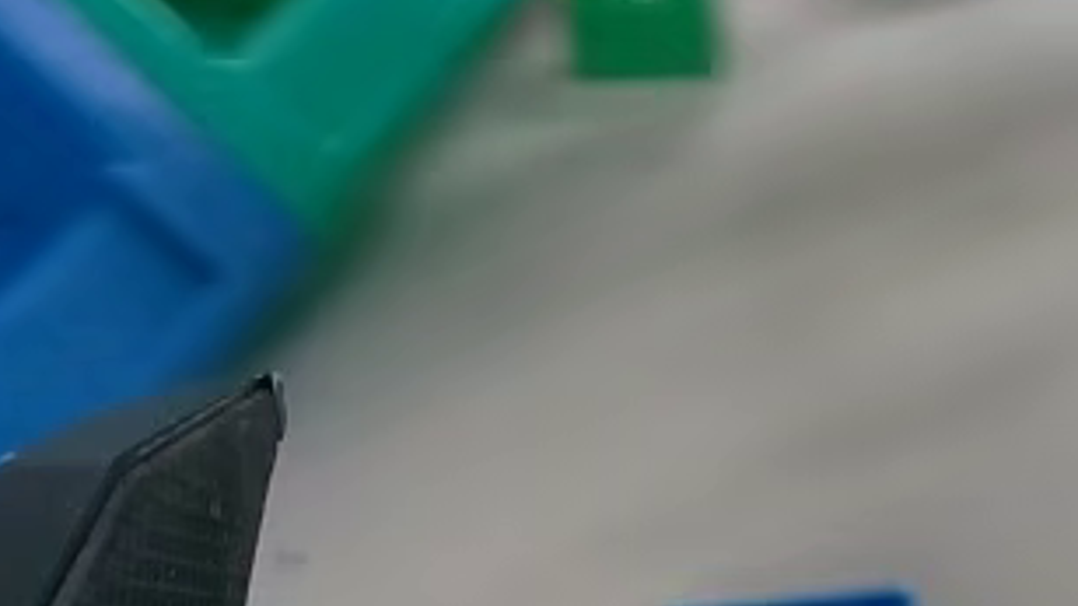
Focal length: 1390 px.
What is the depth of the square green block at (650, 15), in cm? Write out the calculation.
True span ≈ 3.0 cm
Edges: (572, 15), (719, 15)
Span in the image = 719 − 572 = 147 px
Distance from the camera = focal length × true span / span in the image = 1390 × 3.0 / 147 = 28.4 cm
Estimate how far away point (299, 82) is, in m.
0.22
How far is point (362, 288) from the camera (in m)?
0.25
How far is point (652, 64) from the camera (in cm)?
28.3
